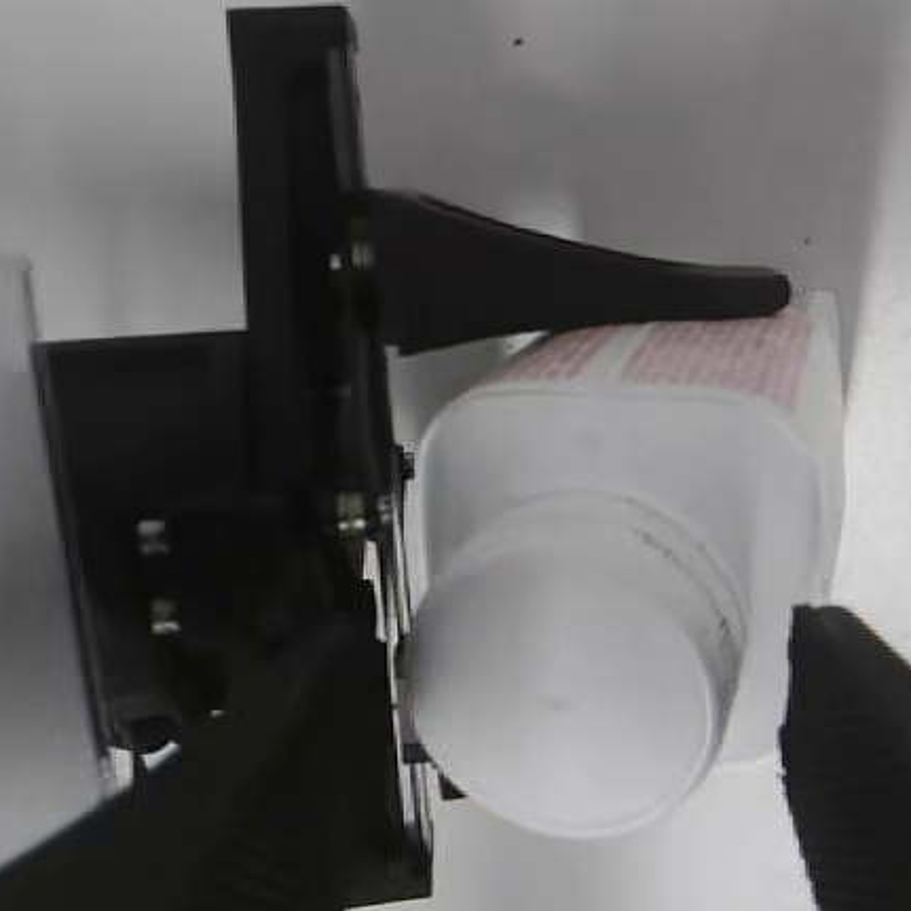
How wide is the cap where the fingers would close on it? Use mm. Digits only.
34
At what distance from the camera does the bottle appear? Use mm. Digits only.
118
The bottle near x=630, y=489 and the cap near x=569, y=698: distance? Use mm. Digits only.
24
